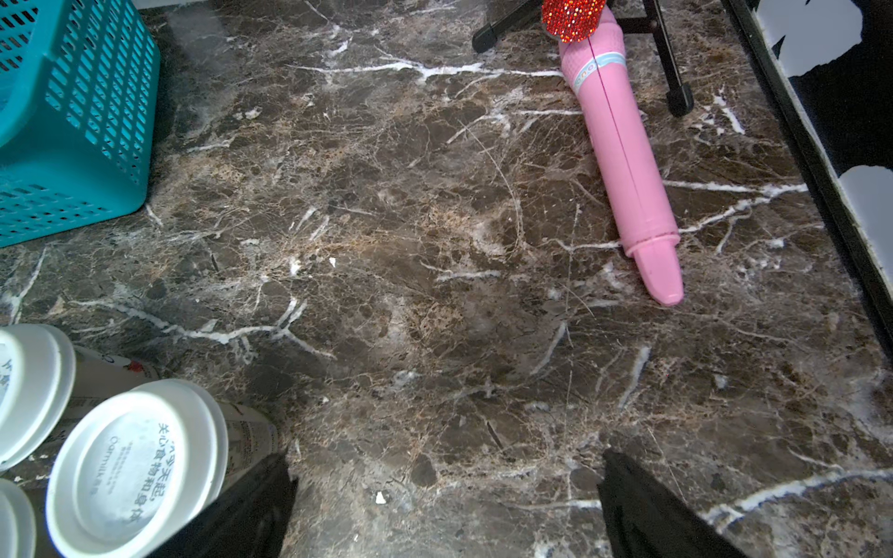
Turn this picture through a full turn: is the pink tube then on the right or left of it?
Right

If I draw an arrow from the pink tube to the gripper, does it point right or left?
Left

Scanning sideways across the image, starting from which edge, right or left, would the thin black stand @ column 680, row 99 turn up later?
Left

